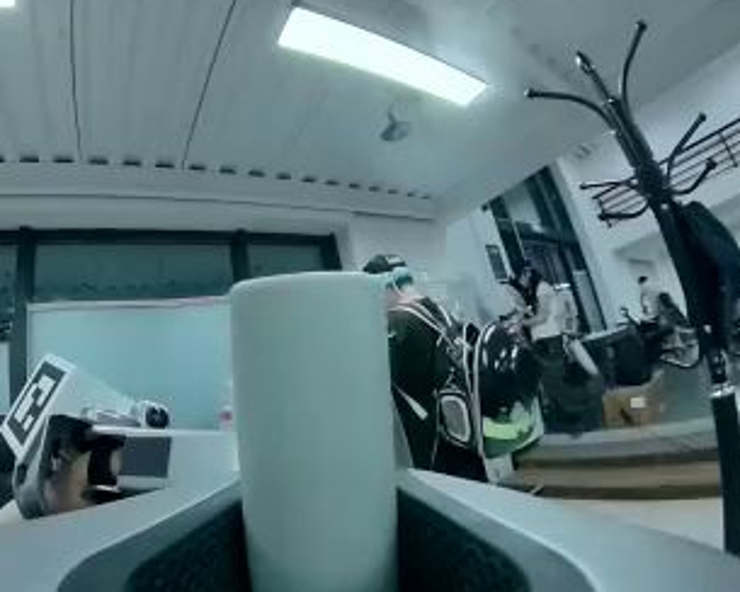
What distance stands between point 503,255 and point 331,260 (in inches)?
80.72

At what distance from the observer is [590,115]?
2786 millimetres

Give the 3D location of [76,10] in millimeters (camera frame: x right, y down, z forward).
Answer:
(-1213, -1230, 1021)

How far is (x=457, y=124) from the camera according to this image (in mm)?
2637

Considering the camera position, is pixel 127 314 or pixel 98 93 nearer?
pixel 98 93

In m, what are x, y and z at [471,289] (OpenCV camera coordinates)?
(0.954, -0.055, 3.400)

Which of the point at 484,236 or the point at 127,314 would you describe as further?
the point at 484,236

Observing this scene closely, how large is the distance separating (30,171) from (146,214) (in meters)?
0.854

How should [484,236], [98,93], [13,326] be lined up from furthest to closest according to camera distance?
[484,236] → [13,326] → [98,93]

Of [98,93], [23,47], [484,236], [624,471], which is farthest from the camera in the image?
[484,236]

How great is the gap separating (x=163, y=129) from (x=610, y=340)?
3891 mm

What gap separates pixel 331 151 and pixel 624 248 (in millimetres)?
5292

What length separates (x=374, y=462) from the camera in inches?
3.11

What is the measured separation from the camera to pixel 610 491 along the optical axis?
2.097 m

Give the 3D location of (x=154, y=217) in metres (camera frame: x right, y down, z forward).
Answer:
(-1.565, -0.581, 2.364)

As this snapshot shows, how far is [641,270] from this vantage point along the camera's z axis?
17.346 ft

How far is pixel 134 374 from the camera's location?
2.195 m

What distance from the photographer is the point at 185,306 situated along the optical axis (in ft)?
8.348

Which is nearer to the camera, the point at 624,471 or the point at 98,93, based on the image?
the point at 98,93

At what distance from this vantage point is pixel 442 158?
3.063 metres

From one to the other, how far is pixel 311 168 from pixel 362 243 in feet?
2.811

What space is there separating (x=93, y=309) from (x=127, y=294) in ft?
0.882

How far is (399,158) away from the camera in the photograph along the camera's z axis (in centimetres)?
290.4
